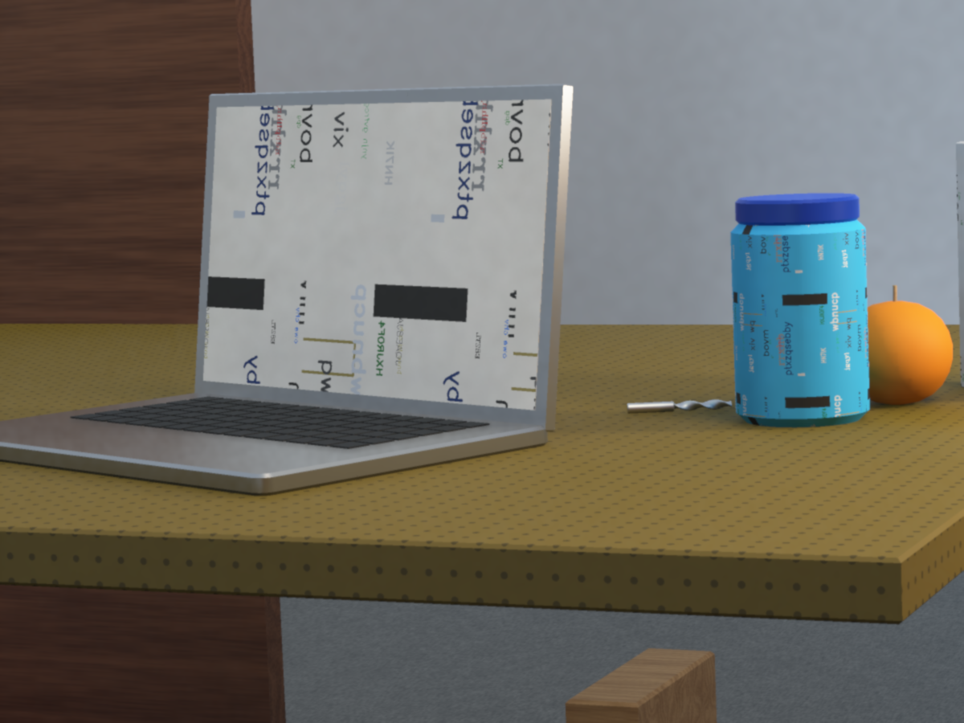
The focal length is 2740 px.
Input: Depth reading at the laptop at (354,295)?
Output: The laptop at (354,295) appears at a camera distance of 5.6 ft.
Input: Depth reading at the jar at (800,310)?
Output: The jar at (800,310) appears at a camera distance of 5.3 ft.
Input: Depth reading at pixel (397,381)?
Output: Pixel (397,381) appears at a camera distance of 5.5 ft.
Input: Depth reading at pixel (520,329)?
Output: Pixel (520,329) appears at a camera distance of 5.3 ft.
